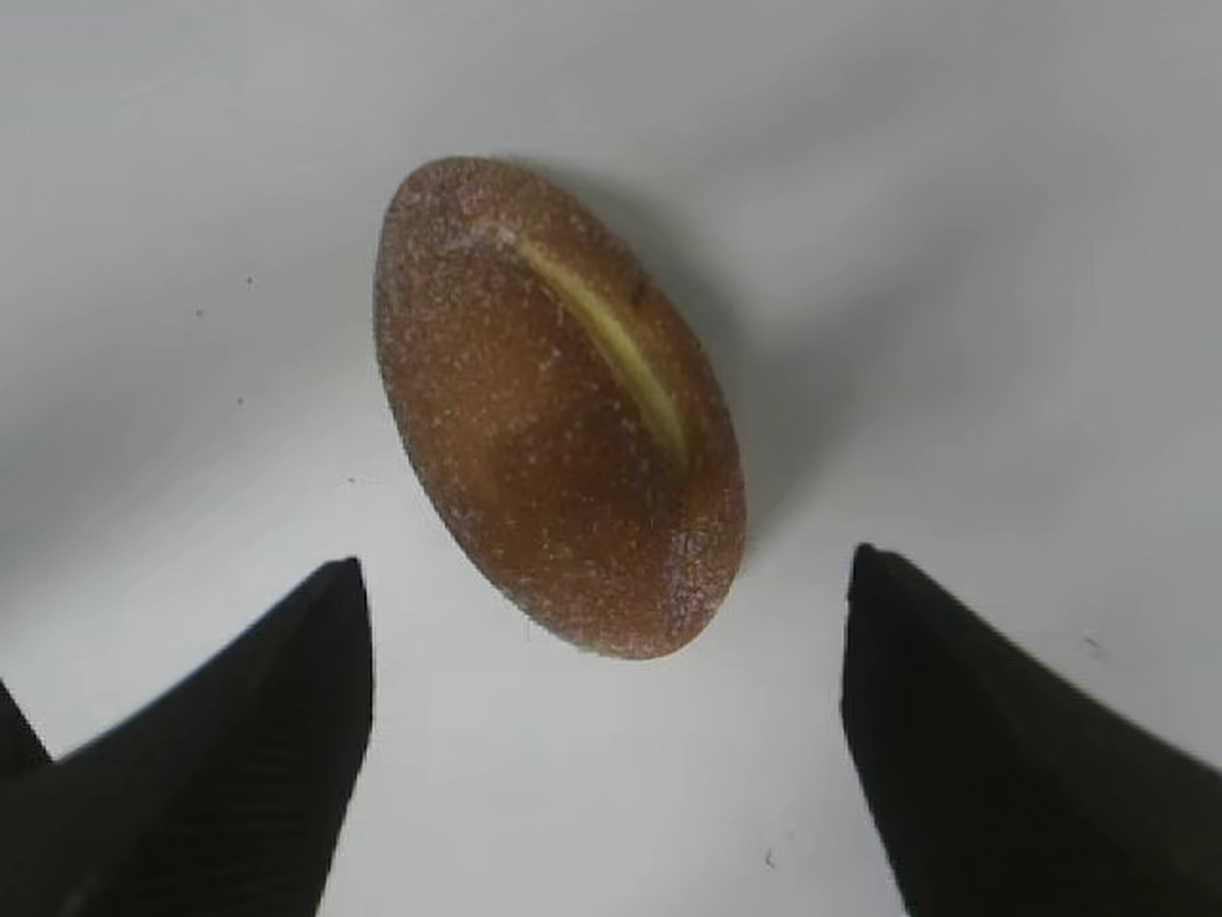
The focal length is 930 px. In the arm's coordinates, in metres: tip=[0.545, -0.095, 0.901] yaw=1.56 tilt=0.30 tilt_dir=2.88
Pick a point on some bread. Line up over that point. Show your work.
Bread: pixel (543, 419)
Spot straight below the gripper: (579, 522)
Gap right in the image ≈ -0.007 m
Gap up in the image ≈ 0.020 m
Image right, in the arm's axes = (cos(yaw), sin(yaw)) = (cos(1.56), sin(1.56)) = (0.011, 1.000)
Image up, in the arm's axes = (-sin(yaw), cos(yaw)) = (-1.000, 0.011)
Move = gap right * image right + gap up * image up = -0.007 * (0.011, 1.000) + 0.020 * (-1.000, 0.011) = (-0.020, -0.007) m
Target = tip + move = (0.545, -0.095) + (-0.020, -0.007) = (0.525, -0.102) m
Length of the move = sqrt((-0.020)^2 + (-0.007)^2) = 0.021 m
Lined up to begin with (within 0.02 m)? 0.021 >= 0.02, so no
